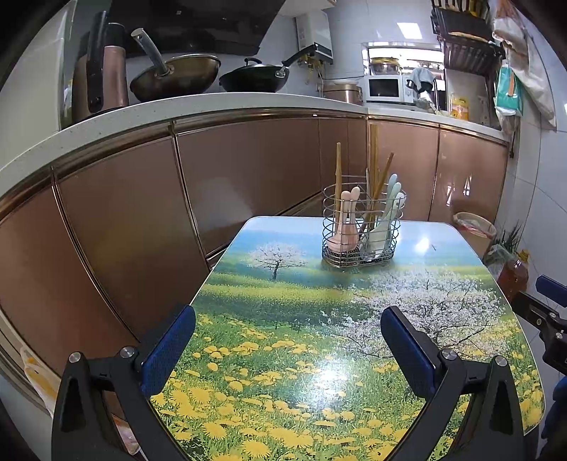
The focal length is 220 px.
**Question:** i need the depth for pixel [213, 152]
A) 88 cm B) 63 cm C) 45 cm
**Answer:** C

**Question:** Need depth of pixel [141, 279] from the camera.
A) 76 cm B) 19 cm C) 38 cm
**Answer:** C

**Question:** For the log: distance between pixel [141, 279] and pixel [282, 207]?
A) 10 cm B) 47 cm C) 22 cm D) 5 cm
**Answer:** B

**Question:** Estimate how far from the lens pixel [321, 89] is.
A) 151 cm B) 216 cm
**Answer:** A

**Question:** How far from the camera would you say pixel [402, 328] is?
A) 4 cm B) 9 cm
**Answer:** B

